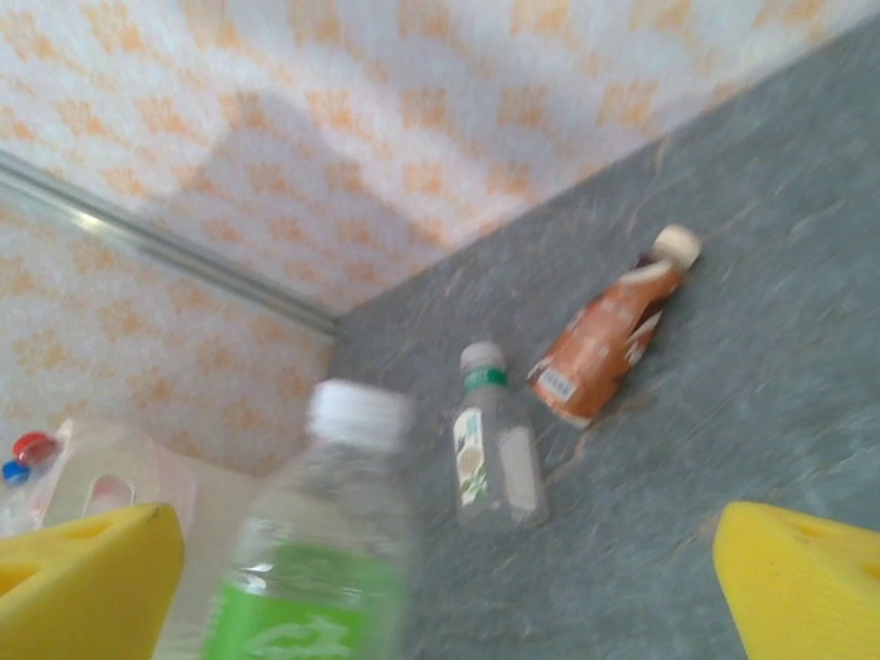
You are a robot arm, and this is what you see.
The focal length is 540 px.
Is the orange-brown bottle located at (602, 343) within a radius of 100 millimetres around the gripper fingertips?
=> No
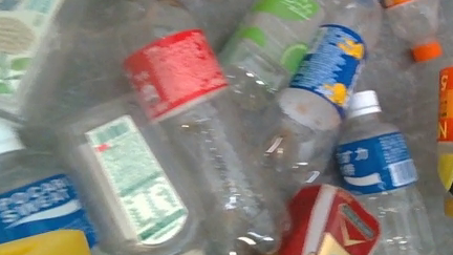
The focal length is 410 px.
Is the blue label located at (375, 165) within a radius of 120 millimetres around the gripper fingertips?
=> No
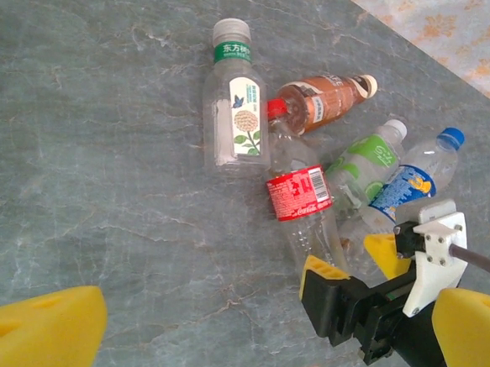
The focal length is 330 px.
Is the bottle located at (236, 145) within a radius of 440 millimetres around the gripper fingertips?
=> Yes
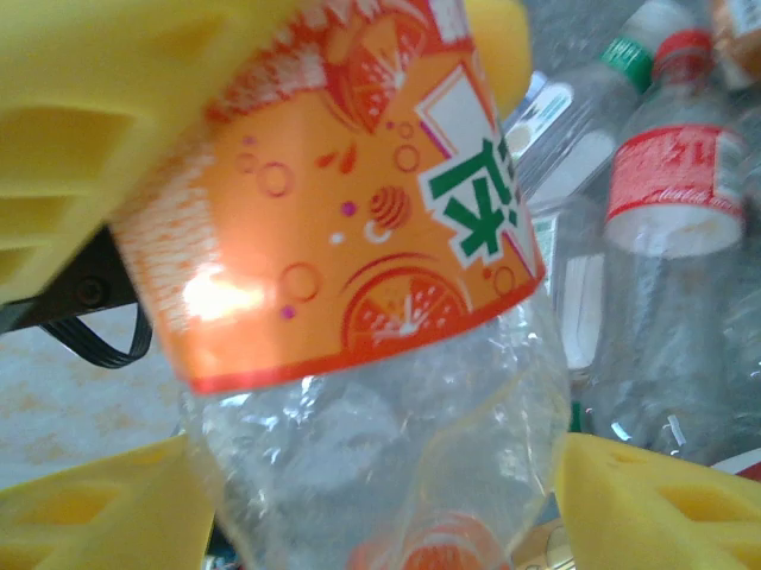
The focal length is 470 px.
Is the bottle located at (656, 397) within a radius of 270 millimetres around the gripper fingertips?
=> Yes
